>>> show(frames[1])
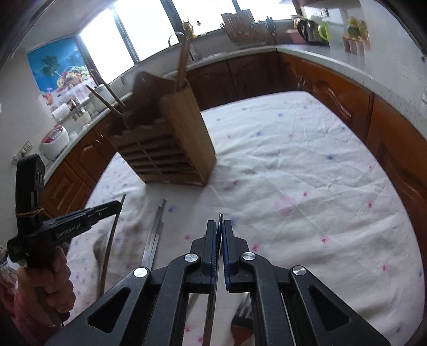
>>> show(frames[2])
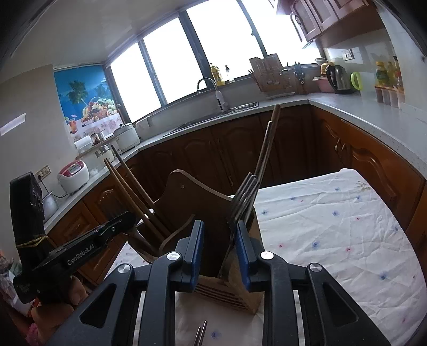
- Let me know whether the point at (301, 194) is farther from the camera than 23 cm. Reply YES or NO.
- YES.
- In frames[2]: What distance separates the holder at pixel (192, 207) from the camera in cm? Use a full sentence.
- The distance from the camera to the holder at pixel (192, 207) is 15.6 cm.
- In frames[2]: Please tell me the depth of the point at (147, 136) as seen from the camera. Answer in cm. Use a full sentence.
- The distance between the camera and the point at (147, 136) comes out to 173.4 cm.
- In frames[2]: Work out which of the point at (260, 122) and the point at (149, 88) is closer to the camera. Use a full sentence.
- Of the point at (260, 122) and the point at (149, 88), nearest the camera position is the point at (260, 122).
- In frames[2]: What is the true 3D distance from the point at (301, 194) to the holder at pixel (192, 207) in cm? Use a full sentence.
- The estimated distance from the holder at pixel (192, 207) to the point at (301, 194) is 24.1 cm.
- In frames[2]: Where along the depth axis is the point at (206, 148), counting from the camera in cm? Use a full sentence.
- Looking through the camera, the point at (206, 148) is about 111.8 cm away.
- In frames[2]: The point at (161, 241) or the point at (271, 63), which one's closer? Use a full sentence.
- Between the point at (271, 63) and the point at (161, 241), the lens is nearest to the point at (161, 241).
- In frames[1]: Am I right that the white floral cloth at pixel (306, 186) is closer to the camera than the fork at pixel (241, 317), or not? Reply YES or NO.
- NO.
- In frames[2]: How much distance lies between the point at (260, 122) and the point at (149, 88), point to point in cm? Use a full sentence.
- The distance from the point at (260, 122) to the point at (149, 88) is 138.1 cm.
